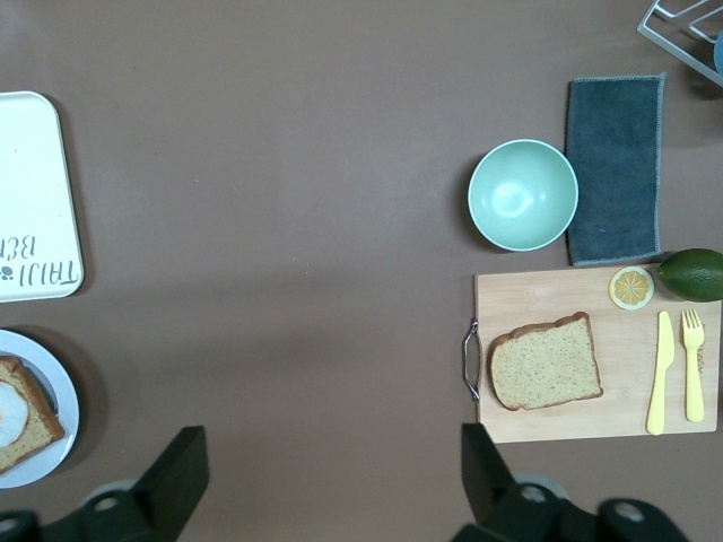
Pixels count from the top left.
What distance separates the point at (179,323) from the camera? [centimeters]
roughly 59.3 cm

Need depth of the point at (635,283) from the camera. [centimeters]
roughly 57.6 cm

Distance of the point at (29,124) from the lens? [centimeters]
roughly 56.1 cm

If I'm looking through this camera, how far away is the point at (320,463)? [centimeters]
roughly 61.5 cm

